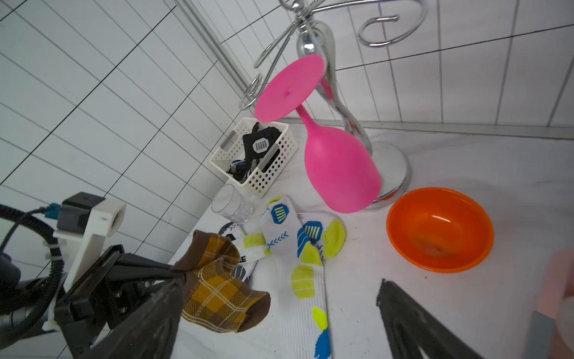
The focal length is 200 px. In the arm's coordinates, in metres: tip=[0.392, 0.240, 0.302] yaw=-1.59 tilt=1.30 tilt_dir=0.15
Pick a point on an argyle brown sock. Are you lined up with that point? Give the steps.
Argyle brown sock: pixel (224, 305)
Spot straight below the gripper: below the picture
Gap right in the picture ≈ -0.164 m
Gap up in the picture ≈ 0.047 m
Picture right, in the arm's axes = (cos(yaw), sin(yaw)) = (cos(-1.59), sin(-1.59)) = (-0.019, -1.000)
Picture up, in the arm's axes = (-sin(yaw), cos(yaw)) = (1.000, -0.019)
Move = gap right * picture right + gap up * picture up = -0.164 * (-0.019, -1.000) + 0.047 * (1.000, -0.019) = (0.050, 0.163) m
New position = tip + move = (0.392, 0.240) + (0.050, 0.163) = (0.442, 0.403) m
Distance to move = sqrt(0.050^2 + 0.163^2) = 0.170 m
Lined up (within 0.02 m)? 0.170 >= 0.02, so no
